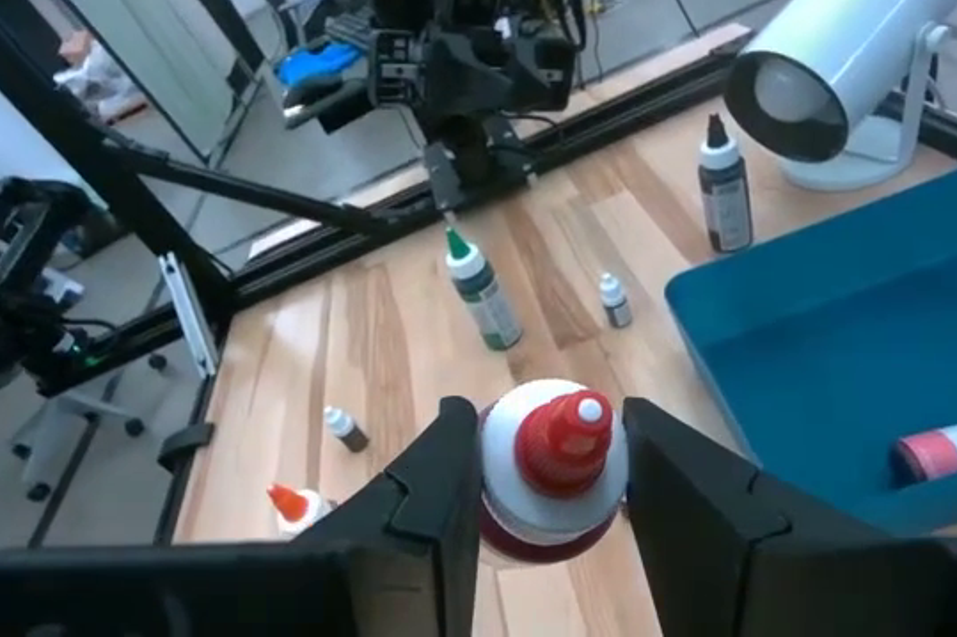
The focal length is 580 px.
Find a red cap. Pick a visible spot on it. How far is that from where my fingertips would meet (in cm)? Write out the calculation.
Where the fingertips would meet: pixel (551, 419), depth ≈ 10.9 cm
Red cap: pixel (561, 442), depth ≈ 8.6 cm
Ahead = object depth - fingertip depth = 8.6 - 10.9 = -2.3 cm
Right of the fingertips ≈ -0.1 cm
Down from the fingertips ≈ 0.0 cm
Distance = √(ahead² + right² + down²) = √((-2.3)² + (-0.1)² + 0.0²) = 2.3 cm
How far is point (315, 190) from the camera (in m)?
3.27
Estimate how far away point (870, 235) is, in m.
0.38
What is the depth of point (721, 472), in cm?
7.4
